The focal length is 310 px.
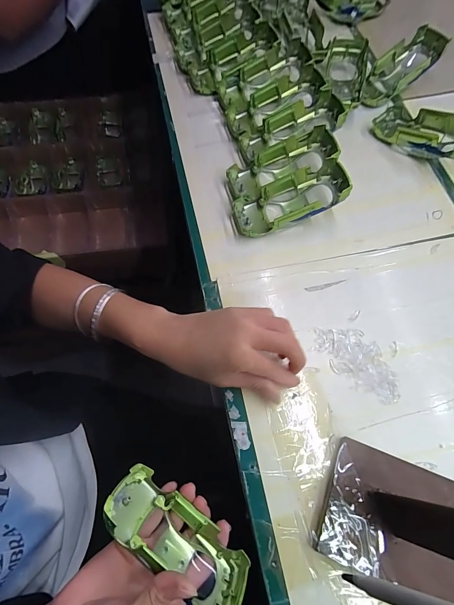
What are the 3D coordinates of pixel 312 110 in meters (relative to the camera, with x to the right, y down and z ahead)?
(0.110, -0.239, 0.450)

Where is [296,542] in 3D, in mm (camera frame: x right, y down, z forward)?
(60, 211, 240)

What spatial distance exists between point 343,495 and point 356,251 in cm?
26.8

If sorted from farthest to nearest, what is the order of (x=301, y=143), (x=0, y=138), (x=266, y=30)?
(x=0, y=138)
(x=266, y=30)
(x=301, y=143)

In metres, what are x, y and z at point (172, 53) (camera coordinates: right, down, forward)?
(-0.086, -0.371, 0.537)

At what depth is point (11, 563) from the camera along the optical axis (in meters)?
0.22

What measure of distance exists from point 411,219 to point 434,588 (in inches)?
15.10

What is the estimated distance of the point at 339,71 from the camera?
532 mm

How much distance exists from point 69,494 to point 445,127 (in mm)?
657

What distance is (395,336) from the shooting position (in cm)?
33.6

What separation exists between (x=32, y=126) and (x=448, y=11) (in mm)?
900

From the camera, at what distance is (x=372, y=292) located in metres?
0.36

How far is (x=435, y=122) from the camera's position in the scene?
1.494ft

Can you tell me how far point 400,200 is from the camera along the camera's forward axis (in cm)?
42.7

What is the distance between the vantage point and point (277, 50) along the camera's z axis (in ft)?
1.58

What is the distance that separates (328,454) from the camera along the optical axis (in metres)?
0.28

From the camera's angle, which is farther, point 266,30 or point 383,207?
point 266,30

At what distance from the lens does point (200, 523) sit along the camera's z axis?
238 mm

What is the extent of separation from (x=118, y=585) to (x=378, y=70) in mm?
700

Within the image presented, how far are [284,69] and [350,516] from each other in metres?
0.56

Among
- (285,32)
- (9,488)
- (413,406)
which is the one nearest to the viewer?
(9,488)

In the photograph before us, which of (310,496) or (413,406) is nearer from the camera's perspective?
(310,496)

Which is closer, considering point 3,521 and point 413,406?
point 3,521
